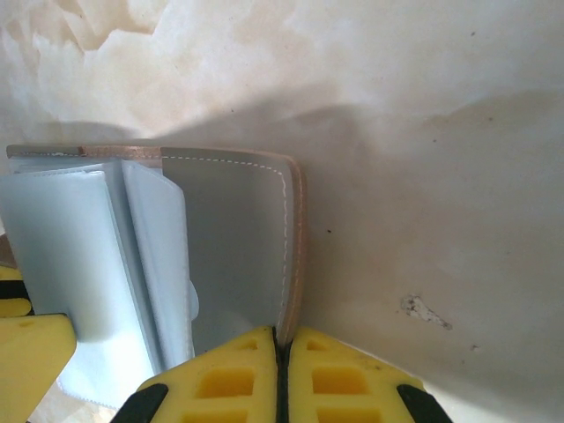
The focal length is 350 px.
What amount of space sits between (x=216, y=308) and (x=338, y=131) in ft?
0.219

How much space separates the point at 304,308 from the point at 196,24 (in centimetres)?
8.3

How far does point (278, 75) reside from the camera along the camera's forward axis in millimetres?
83

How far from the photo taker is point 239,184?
9.4 centimetres

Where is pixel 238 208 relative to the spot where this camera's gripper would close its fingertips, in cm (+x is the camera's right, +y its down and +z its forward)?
(-1.3, -3.7, 0.3)

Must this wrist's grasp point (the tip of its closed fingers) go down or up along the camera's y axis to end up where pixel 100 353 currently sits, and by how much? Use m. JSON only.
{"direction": "down", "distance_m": 0.019}

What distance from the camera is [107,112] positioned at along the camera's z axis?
0.119 metres

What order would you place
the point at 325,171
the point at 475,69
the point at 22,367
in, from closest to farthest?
the point at 475,69
the point at 325,171
the point at 22,367

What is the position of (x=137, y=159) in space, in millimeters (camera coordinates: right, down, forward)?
(-47, -18, 111)

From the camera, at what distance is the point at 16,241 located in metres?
0.128

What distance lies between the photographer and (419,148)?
0.238ft

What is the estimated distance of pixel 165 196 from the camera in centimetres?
10.5

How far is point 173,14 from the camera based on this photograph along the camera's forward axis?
9.3cm

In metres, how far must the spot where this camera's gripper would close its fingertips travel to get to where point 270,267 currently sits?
0.021

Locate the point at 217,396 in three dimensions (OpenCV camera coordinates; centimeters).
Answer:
(-1.4, 3.8, 7.2)

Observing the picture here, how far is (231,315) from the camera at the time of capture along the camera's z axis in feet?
0.354

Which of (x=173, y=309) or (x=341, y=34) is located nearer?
(x=341, y=34)

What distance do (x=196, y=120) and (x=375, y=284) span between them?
67 millimetres

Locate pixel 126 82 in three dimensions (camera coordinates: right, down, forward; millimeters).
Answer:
(-50, -42, 110)

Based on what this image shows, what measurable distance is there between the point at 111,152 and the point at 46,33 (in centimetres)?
4.9

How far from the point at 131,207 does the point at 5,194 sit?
0.050 metres

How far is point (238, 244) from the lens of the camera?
9.9 centimetres

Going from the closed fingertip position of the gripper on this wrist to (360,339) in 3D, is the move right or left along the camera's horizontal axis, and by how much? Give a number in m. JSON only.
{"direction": "right", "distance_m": 0.021}

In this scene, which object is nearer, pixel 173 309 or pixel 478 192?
pixel 478 192

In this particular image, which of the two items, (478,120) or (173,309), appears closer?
(478,120)

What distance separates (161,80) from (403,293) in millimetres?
90

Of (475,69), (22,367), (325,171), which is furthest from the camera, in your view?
(22,367)
